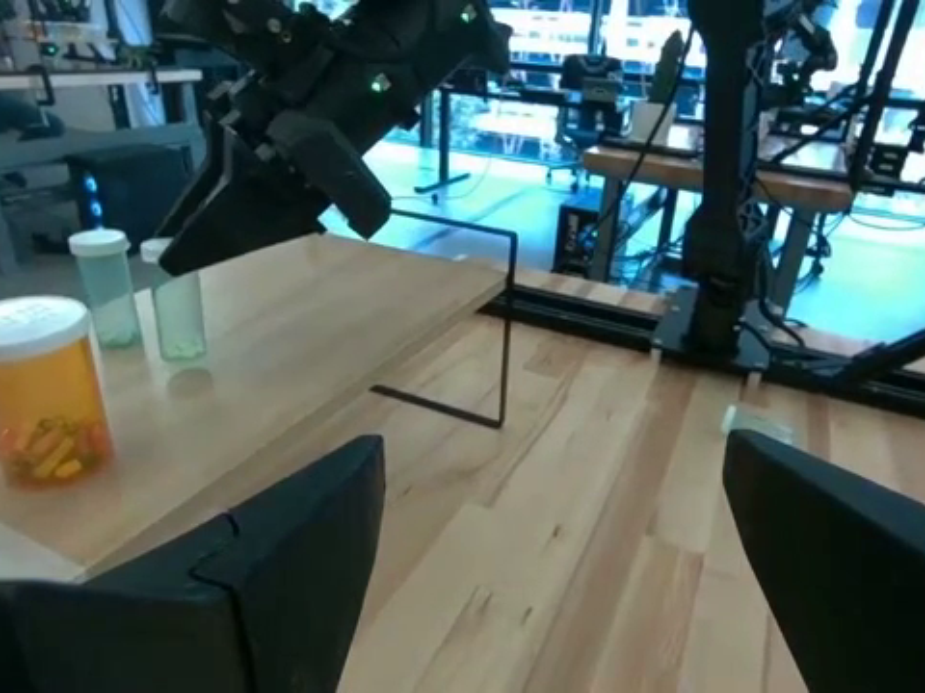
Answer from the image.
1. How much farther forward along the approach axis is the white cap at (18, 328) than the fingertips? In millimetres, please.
Approximately 116 millimetres.
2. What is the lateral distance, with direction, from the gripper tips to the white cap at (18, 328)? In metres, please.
Left: 0.18 metres.
